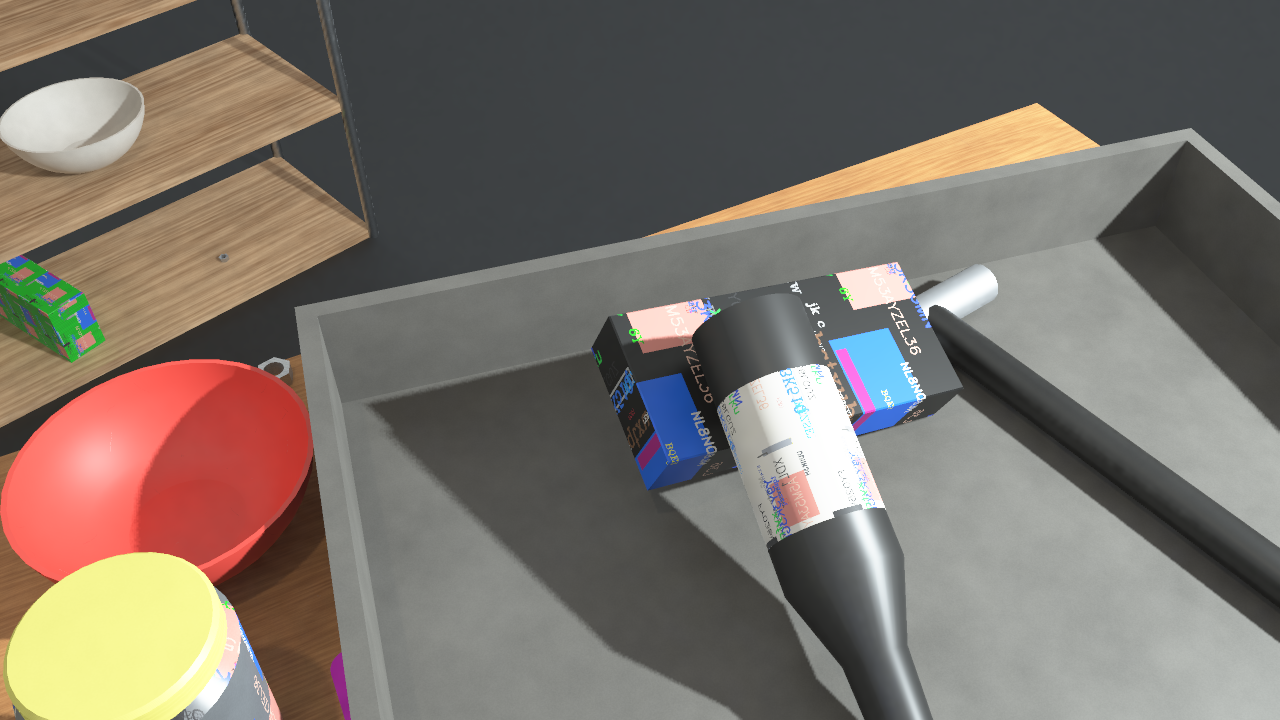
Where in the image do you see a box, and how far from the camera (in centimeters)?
[852,336], 65.7 centimeters

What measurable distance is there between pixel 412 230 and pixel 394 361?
1172 mm

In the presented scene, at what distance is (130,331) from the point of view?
165.3 cm

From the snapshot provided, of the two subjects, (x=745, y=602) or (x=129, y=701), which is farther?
(x=745, y=602)

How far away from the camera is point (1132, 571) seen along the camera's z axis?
0.614m

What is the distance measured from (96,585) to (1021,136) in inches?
29.24

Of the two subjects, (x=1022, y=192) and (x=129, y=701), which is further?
(x=1022, y=192)

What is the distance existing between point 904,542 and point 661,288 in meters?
0.217

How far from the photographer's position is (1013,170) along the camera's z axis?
0.754 m

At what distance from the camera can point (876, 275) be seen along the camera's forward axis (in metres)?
0.685

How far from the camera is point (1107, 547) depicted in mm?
626

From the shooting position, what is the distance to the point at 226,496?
2.159 feet

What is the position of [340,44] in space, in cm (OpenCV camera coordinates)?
(-58.6, -61.7, 226.5)

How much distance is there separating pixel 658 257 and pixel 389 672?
0.289m

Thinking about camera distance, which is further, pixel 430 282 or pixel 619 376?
pixel 430 282

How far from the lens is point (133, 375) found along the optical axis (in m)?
0.658

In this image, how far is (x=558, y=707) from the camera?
0.562m

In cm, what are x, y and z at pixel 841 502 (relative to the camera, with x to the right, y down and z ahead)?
(9.3, 6.6, 53.4)
